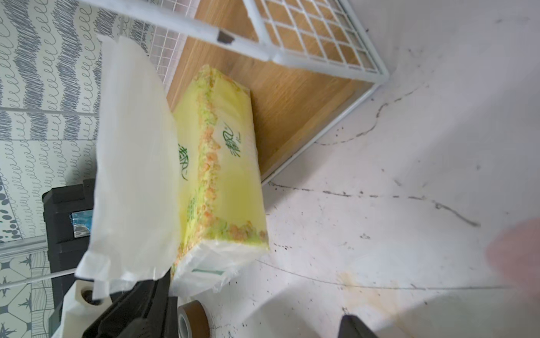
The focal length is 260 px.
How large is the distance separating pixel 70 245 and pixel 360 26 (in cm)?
56.0

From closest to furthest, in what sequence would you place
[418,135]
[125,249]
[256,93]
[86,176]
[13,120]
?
[125,249] < [418,135] < [256,93] < [13,120] < [86,176]

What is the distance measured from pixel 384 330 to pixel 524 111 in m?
0.119

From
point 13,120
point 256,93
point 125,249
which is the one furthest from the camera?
point 13,120

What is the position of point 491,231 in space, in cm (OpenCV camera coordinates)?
(9.1, 2.5, 11.8)

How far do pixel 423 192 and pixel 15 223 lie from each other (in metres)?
0.914

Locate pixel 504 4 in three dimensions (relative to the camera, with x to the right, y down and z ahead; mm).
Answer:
(89, -58, 113)

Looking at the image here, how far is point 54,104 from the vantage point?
1.512 ft

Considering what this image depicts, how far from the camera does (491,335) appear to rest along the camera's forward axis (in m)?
0.119

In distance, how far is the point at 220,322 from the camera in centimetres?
30.8

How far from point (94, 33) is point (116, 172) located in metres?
0.441

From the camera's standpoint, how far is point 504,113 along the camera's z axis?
0.374 ft

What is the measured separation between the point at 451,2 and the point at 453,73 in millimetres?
29

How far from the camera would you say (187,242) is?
0.136 metres

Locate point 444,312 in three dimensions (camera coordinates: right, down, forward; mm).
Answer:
(83, 65, 131)

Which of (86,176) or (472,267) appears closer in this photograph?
(472,267)

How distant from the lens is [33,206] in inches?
23.94

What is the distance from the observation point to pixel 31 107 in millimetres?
443

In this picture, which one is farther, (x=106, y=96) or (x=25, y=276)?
(x=25, y=276)

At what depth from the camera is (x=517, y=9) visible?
0.111m

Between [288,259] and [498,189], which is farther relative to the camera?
[288,259]

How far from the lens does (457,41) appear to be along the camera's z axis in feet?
0.408

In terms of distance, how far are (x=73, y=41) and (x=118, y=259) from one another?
1.536 feet
